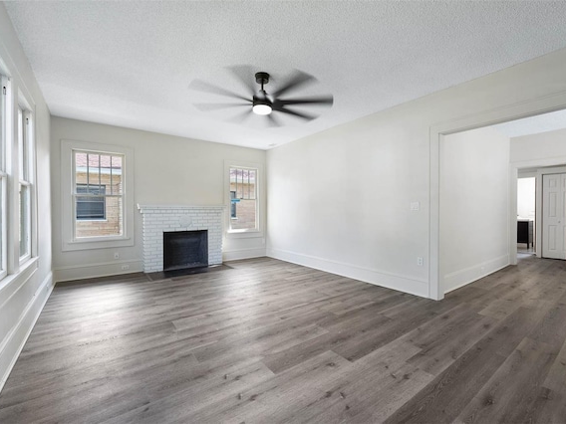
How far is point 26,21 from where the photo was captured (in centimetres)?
228

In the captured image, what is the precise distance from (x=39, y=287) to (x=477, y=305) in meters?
5.31

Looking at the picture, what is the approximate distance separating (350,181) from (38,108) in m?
4.38

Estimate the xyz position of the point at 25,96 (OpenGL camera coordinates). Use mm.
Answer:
(-2488, 1123, -2734)

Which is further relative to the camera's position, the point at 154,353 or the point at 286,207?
the point at 286,207

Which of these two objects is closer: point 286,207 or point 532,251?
point 286,207

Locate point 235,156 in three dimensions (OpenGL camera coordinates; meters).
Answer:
(-1.09, 1.28, -6.43)

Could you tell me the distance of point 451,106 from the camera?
11.0 feet

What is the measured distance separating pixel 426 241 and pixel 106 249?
207 inches

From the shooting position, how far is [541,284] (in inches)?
169

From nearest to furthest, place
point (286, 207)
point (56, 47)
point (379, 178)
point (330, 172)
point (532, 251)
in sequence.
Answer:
point (56, 47), point (379, 178), point (330, 172), point (286, 207), point (532, 251)

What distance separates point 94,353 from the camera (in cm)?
235

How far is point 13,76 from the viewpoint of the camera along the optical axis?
229 centimetres

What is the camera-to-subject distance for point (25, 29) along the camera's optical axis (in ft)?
7.79

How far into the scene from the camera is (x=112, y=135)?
5.05m

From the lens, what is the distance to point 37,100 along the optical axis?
336 cm

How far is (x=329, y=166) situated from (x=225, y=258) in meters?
3.11

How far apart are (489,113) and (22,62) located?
4731mm

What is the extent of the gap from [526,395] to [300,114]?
10.3ft

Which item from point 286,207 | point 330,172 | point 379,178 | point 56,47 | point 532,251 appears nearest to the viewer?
point 56,47

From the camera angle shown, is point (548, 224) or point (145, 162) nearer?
point (145, 162)

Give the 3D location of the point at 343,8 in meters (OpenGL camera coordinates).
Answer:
(0.45, 1.53, -2.06)

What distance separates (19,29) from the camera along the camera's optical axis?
236 centimetres
